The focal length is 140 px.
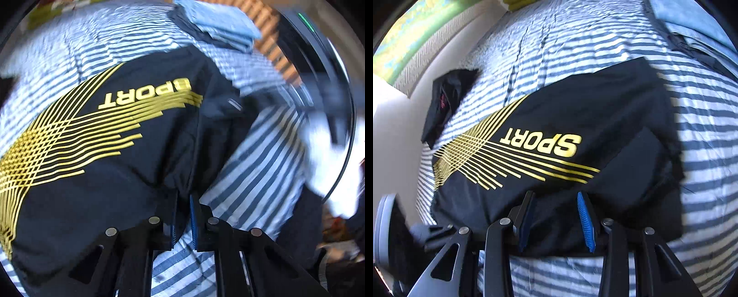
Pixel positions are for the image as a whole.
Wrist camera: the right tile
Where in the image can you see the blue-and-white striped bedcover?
(703, 142)

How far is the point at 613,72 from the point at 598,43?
0.094 meters

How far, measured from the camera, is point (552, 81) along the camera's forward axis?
0.623 ft

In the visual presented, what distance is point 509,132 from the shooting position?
18.1cm

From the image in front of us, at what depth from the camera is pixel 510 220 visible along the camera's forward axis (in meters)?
0.076

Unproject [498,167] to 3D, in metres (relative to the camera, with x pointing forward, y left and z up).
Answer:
(0.173, 0.075, -0.012)

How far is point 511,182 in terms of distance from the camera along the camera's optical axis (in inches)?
6.19

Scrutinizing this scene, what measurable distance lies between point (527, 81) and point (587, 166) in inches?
7.23

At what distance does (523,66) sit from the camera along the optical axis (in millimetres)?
233

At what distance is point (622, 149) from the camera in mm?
118

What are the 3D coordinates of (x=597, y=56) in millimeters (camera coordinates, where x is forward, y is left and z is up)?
(167, -64, 157)

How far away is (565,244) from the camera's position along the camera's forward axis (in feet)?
0.399

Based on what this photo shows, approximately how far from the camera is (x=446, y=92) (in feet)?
0.985

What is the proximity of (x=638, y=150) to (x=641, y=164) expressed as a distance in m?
0.012

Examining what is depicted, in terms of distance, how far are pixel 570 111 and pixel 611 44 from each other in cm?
15.3

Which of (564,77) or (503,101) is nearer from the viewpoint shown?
(564,77)

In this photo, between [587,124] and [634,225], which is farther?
[587,124]

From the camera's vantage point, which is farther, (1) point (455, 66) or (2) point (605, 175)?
(1) point (455, 66)
